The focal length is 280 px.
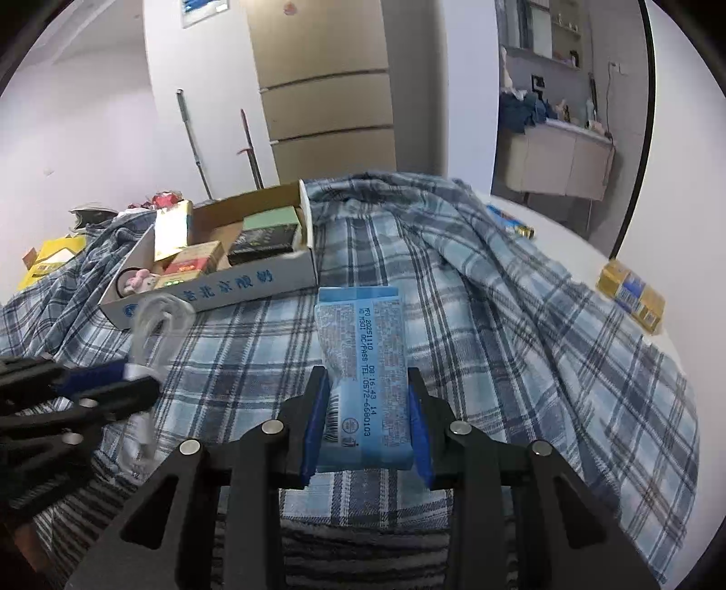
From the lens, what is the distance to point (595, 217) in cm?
137.6

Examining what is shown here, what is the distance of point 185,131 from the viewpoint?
1.271 meters

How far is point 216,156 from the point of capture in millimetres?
1428

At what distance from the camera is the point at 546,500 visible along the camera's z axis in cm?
4.3

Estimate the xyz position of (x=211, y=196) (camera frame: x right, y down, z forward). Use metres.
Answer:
(-1.036, -0.737, 1.623)

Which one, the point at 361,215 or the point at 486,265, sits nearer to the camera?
the point at 486,265

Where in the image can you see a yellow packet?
[630, 295]

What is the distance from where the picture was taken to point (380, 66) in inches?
30.64

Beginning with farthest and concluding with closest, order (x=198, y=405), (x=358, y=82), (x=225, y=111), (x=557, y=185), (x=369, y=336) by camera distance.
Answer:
(x=225, y=111) > (x=557, y=185) > (x=358, y=82) > (x=198, y=405) > (x=369, y=336)

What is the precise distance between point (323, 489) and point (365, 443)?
0.208 ft

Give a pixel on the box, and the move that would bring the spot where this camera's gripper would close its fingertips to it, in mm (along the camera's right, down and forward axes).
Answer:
(236, 291), offset (-110, -47, 96)

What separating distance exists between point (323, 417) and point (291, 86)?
1184 millimetres

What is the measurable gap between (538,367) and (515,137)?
4.436ft

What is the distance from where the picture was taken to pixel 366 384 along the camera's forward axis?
0.324 ft

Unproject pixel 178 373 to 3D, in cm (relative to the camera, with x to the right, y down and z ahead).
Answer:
(-14.6, 5.6, 18.3)

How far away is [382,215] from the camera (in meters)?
0.326

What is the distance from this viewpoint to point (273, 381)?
17.7 centimetres

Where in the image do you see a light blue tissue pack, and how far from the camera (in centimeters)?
[363, 345], 10.8 centimeters

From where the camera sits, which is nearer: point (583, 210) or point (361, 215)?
point (361, 215)

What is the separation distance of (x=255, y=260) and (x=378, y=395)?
184 mm
